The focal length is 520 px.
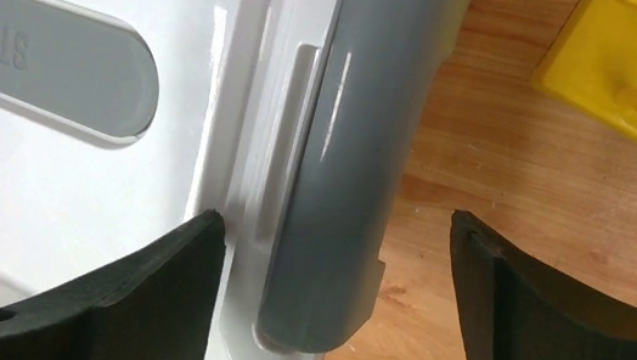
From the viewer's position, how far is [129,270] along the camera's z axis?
102mm

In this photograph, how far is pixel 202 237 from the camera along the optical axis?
0.425 ft

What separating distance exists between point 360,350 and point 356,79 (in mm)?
233

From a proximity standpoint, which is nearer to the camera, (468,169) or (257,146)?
(257,146)

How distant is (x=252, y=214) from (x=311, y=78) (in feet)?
0.125

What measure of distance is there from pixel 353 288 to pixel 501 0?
177 millimetres

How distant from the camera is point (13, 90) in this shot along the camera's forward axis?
16.6 centimetres

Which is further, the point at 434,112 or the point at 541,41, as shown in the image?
the point at 434,112

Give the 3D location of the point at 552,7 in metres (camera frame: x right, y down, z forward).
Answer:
(0.111, -0.081, 0.236)

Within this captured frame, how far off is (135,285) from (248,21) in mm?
67

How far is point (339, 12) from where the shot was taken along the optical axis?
0.380 ft

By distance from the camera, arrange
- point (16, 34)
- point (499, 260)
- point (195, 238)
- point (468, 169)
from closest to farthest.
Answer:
1. point (499, 260)
2. point (195, 238)
3. point (16, 34)
4. point (468, 169)

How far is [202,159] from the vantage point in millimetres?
141

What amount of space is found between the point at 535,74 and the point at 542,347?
193 mm

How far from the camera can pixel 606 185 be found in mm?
241

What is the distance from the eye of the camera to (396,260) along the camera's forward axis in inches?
11.52

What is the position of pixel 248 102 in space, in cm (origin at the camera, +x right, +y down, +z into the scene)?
(-1.7, -2.0, 13.3)

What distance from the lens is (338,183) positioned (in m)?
0.124

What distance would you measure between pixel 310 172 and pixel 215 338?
5.9 centimetres

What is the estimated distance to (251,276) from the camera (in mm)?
139

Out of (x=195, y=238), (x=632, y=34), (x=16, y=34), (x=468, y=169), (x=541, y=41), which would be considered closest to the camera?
(x=195, y=238)

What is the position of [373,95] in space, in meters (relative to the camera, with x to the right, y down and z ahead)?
(0.013, -0.019, 0.118)

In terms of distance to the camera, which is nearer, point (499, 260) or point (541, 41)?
point (499, 260)
